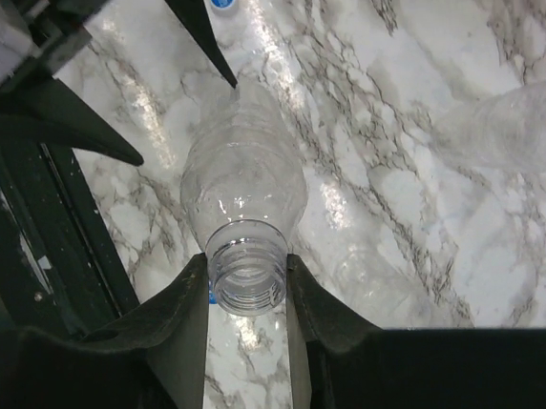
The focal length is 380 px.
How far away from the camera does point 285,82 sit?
0.41 metres

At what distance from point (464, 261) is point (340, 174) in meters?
0.17

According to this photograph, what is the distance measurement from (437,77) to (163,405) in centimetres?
42.5

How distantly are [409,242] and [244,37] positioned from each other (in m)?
0.29

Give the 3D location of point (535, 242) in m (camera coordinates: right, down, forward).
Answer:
(0.297, 0.043, 0.425)

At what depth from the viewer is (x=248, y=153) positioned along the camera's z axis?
177 mm

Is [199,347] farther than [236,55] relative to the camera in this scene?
No

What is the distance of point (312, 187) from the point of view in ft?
1.39

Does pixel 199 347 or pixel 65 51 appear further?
pixel 65 51

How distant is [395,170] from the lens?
41.9 centimetres

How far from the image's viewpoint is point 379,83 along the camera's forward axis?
0.41 metres

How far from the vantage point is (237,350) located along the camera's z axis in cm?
44.7

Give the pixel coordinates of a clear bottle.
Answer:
[244, 174]

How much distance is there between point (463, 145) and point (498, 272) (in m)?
0.16

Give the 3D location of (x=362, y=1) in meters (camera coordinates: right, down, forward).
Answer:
(0.094, -0.215, 0.400)

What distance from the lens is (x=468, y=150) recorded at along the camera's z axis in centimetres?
38.0

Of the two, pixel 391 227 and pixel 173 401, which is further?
pixel 391 227

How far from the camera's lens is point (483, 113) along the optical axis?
0.31m
